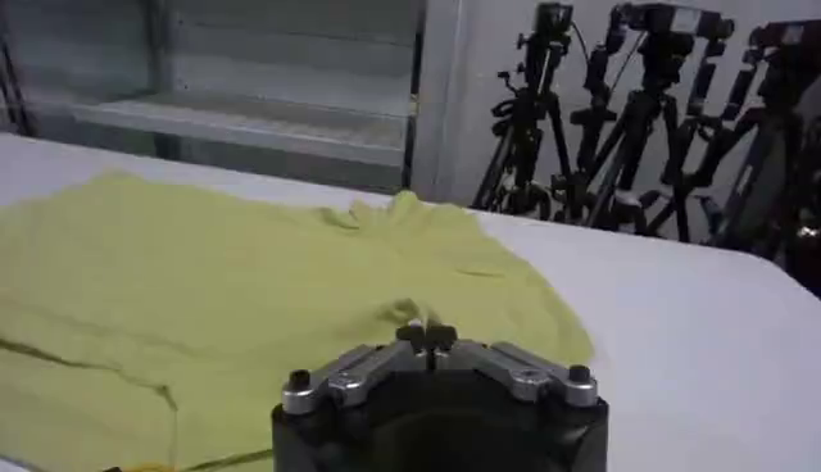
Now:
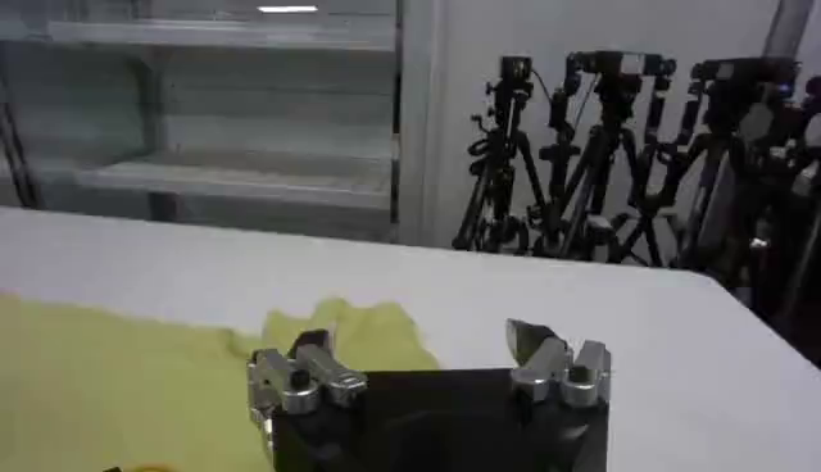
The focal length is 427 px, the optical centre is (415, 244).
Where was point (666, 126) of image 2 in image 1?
[713, 97]
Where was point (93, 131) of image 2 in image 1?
[94, 65]
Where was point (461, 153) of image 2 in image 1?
[483, 114]
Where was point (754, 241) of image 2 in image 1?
[803, 230]
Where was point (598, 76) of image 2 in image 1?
[644, 34]
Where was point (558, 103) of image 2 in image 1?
[596, 63]
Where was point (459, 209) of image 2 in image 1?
[477, 175]
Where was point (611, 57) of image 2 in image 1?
[662, 13]
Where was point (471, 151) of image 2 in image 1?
[495, 112]
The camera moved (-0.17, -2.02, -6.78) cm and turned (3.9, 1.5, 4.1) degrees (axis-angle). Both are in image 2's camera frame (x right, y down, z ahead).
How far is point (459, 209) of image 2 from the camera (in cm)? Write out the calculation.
Match in image 1: (477, 175)
Lens distortion: small
Corrected for the turn = (477, 175) rotated by (-3.9, -1.5, -4.1) degrees = (461, 201)
Disparity in y = 201 − 209 = -8 px, too small to triangulate
Estimated depth ≈ 154.1 cm
